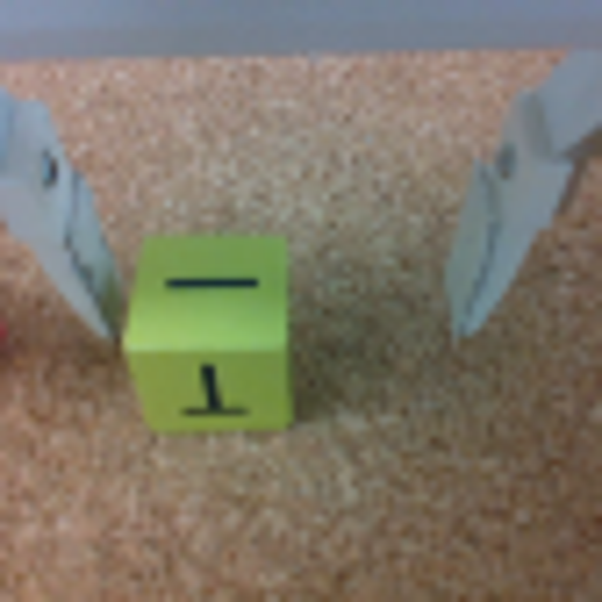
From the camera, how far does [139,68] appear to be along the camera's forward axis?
0.887 feet

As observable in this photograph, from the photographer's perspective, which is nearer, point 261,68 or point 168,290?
point 168,290

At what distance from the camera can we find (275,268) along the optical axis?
0.16 m

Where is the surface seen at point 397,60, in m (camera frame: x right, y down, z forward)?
(0.032, -0.087, 0.271)

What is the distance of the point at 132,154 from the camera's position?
24.2 centimetres

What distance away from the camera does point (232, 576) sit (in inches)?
6.16

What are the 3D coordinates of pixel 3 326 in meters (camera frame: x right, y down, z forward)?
(-0.080, 0.006, 0.199)

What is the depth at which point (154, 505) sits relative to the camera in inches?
6.55

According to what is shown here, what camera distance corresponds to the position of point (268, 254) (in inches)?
6.58

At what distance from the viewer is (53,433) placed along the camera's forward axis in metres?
0.18

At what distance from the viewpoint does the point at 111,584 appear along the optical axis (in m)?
0.16

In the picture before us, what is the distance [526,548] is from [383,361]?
55 millimetres

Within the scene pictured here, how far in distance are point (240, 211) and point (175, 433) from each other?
0.07 metres

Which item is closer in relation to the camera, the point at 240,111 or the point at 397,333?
the point at 397,333

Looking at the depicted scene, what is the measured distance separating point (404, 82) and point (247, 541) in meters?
0.17

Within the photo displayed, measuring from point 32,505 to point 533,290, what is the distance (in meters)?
0.14

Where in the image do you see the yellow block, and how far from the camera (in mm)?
(211, 333), 153 mm
